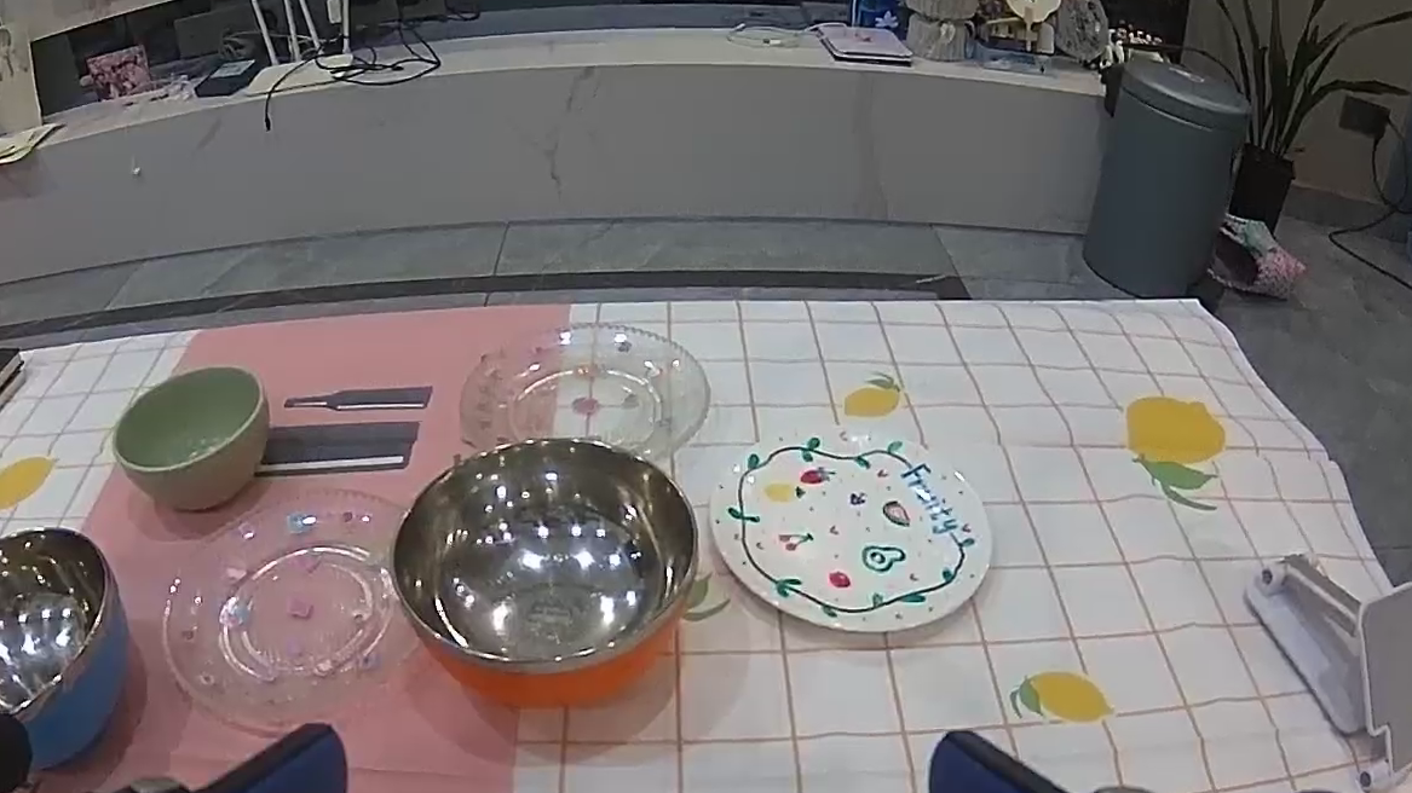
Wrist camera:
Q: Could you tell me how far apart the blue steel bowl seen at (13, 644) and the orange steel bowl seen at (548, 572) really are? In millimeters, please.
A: 278 mm.
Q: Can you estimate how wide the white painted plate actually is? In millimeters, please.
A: 148 mm.
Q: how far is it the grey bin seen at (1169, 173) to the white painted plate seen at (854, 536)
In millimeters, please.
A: 1256 mm.
